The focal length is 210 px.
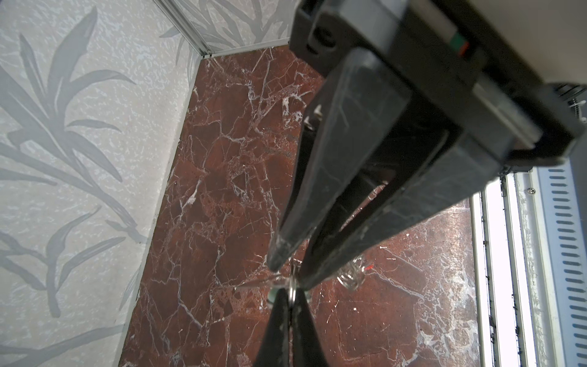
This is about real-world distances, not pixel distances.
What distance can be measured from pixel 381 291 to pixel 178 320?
444 mm

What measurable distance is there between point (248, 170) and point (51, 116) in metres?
0.39

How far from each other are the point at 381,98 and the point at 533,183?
0.46m

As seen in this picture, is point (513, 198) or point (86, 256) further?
point (86, 256)

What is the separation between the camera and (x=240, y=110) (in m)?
0.57

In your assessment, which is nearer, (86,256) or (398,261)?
(398,261)

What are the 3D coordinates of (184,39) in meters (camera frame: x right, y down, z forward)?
(-0.350, -0.432, 0.666)

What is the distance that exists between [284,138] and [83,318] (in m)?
0.59

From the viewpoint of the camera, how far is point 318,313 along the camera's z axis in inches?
15.10

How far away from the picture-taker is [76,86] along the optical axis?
1.411 feet

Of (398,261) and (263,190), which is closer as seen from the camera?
(398,261)

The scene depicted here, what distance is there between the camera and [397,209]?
71 mm

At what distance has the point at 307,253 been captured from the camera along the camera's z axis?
10.0 centimetres

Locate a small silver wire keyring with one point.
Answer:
(292, 284)

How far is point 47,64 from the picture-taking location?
391 mm

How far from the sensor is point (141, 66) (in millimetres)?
547

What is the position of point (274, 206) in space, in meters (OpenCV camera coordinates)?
(-0.041, 0.050, 0.466)

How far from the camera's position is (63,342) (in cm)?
42.7
